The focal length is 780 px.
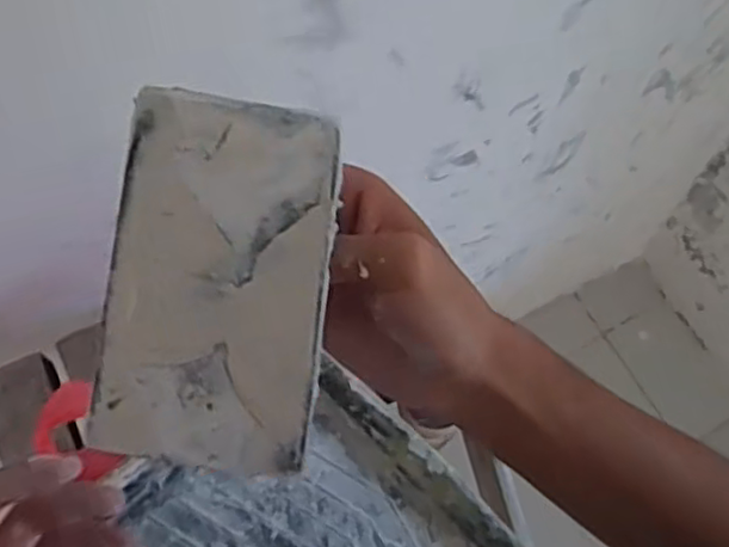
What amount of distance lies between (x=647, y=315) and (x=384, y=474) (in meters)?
1.40

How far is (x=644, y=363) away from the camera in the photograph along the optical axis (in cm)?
183.0

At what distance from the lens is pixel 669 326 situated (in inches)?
71.62

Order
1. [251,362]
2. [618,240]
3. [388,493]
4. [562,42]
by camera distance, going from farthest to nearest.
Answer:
[618,240]
[562,42]
[388,493]
[251,362]

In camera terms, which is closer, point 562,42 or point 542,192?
point 562,42

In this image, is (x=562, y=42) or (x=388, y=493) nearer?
(x=388, y=493)

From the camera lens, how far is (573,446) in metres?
0.36

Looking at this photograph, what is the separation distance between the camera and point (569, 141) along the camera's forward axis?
1.06 m

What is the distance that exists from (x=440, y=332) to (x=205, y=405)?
3.79 inches

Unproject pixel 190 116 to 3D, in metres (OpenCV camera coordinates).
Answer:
(-0.057, -0.053, 0.256)

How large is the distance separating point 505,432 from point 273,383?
0.13 metres

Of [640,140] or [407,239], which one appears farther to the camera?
[640,140]

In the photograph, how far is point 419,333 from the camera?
12.34 inches

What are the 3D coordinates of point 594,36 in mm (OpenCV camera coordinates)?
(244, -251, 797)

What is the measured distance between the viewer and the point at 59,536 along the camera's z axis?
1.249ft

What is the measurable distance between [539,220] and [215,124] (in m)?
1.05

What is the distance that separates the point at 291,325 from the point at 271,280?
0.02m

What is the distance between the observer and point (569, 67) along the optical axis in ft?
2.77

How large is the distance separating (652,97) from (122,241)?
0.97m

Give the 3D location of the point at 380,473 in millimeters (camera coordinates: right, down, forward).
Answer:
(13, 147, 590)

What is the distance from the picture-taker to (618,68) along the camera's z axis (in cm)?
92.2

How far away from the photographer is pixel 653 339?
5.996ft

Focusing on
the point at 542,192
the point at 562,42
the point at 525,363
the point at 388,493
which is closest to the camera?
the point at 525,363
